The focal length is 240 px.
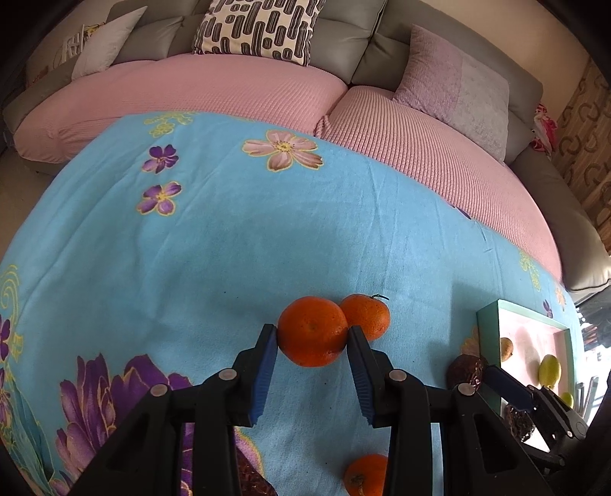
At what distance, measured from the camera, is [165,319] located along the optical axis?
0.130m

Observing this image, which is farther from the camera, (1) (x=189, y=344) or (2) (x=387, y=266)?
(2) (x=387, y=266)

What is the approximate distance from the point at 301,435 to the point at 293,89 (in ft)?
1.717

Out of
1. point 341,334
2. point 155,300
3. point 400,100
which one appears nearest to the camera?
point 341,334

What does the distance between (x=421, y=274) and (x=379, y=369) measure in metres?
0.147

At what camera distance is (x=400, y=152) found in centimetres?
32.3

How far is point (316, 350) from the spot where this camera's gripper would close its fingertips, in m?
0.024

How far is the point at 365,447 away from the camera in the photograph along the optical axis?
120 mm

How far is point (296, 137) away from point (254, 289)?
0.197m

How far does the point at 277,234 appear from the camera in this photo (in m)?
0.180

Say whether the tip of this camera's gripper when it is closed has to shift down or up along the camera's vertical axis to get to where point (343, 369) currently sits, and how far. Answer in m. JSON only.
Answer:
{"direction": "down", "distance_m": 0.032}

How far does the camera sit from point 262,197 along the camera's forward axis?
19.3 cm

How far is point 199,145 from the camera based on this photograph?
207 mm

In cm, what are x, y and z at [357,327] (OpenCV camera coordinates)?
(2.3, 2.9, 11.0)

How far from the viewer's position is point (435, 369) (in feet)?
0.523

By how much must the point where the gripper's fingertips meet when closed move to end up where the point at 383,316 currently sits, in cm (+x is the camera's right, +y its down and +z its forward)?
(4.8, -0.5, 1.3)

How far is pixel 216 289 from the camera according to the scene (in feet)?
0.489

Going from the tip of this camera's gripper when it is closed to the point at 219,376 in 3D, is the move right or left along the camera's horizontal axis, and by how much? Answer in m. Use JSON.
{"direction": "left", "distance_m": 0.032}

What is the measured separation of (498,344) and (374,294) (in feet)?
0.430

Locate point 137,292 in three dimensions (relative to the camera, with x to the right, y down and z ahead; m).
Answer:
(-0.120, 0.016, 0.131)

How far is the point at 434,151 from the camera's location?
13.84 inches

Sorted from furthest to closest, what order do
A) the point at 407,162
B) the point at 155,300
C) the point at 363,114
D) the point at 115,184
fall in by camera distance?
the point at 363,114 → the point at 407,162 → the point at 115,184 → the point at 155,300

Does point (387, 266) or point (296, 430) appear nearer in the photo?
point (296, 430)

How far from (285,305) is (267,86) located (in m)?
0.430

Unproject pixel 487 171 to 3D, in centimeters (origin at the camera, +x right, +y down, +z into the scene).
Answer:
(40.8, -22.3, 38.8)

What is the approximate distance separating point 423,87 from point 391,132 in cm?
30.2
